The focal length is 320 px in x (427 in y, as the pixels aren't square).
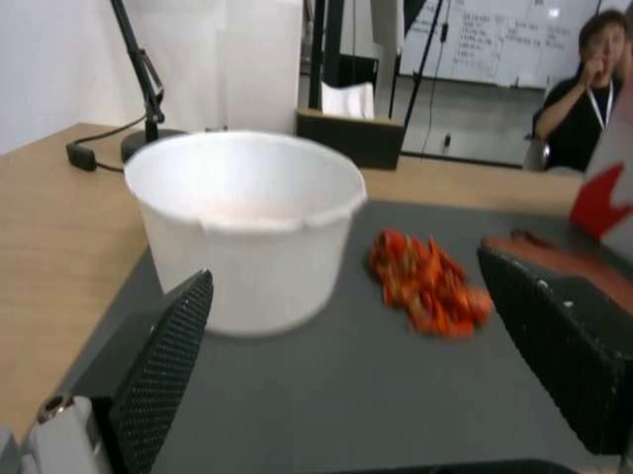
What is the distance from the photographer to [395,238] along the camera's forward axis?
1.342 ft

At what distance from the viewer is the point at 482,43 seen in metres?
2.34

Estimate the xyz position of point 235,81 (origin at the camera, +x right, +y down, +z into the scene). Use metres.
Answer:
(-0.197, -0.290, 0.790)

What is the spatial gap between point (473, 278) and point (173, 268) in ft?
1.18

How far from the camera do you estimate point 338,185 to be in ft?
1.26

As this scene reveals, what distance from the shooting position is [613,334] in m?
0.07

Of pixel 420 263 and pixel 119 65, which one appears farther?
pixel 119 65

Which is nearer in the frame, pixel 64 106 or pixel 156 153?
pixel 156 153

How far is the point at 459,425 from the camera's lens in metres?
0.26

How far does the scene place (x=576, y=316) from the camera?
0.242ft

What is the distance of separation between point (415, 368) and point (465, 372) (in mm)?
50

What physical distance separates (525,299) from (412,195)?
1.813ft

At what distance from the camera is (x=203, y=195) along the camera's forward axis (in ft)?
1.38

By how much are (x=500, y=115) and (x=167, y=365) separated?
302.4cm

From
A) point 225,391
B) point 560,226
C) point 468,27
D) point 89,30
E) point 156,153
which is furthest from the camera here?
point 468,27

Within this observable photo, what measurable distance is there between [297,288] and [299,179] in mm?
176

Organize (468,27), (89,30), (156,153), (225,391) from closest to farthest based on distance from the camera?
(225,391) < (156,153) < (89,30) < (468,27)

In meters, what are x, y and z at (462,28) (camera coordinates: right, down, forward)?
(1.062, -1.144, 2.320)

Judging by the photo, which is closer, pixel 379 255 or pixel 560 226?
pixel 379 255

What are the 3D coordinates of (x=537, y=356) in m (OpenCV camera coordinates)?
(0.059, 0.024, 0.085)

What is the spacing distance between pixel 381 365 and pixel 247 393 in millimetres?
118

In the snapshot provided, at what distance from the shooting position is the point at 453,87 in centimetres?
251.0

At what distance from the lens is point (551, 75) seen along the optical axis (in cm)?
243.0
